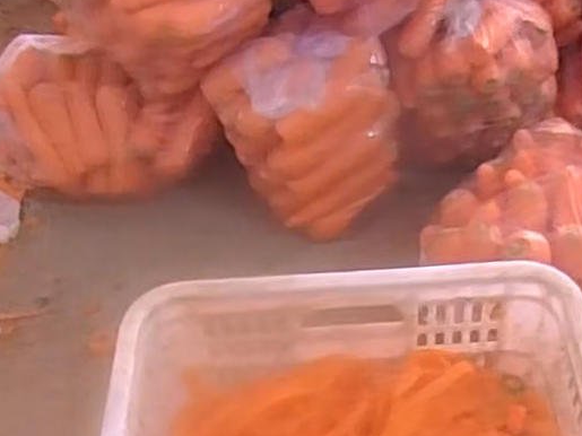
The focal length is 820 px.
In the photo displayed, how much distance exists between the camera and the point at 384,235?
4.091 feet

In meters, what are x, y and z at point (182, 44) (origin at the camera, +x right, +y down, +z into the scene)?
(-0.142, -0.228, 1.077)

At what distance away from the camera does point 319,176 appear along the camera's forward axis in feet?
3.659

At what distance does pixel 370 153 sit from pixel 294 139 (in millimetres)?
116

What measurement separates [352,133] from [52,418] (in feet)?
1.793

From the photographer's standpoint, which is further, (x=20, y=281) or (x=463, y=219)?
(x=20, y=281)

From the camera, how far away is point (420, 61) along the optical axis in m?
1.156

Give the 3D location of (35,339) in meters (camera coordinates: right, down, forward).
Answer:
(-0.362, 0.173, 1.174)

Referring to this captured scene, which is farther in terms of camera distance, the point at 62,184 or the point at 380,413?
the point at 62,184

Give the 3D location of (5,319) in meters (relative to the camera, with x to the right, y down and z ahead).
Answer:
(-0.412, 0.146, 1.193)

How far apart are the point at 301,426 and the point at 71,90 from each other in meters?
0.682

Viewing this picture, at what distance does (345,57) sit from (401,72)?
11.9 cm

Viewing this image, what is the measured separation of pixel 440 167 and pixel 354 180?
0.493 feet

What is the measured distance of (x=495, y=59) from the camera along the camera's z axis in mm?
1135

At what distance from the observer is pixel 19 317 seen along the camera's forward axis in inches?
47.04

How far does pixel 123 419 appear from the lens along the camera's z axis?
0.687 meters

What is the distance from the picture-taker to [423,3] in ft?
3.687

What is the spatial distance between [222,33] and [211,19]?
0.087 ft

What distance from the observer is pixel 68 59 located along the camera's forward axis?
1244 millimetres

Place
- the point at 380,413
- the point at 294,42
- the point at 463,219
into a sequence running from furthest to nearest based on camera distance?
the point at 294,42, the point at 463,219, the point at 380,413

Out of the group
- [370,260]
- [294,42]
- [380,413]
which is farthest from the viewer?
[370,260]

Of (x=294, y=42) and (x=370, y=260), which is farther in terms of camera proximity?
(x=370, y=260)

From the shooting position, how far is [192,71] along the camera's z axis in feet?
3.691
